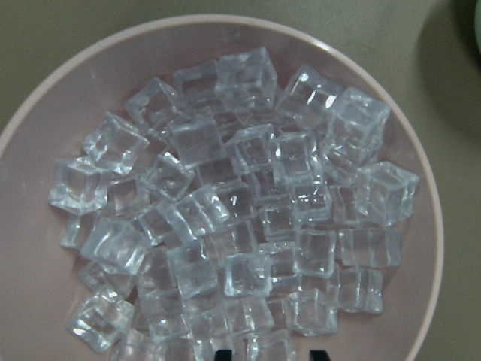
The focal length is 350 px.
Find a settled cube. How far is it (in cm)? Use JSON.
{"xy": [101, 320], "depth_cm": 17.4}
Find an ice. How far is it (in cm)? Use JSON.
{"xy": [114, 146], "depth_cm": 17.6}
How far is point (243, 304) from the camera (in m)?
0.18
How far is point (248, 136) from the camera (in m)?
0.18
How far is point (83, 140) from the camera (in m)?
0.18
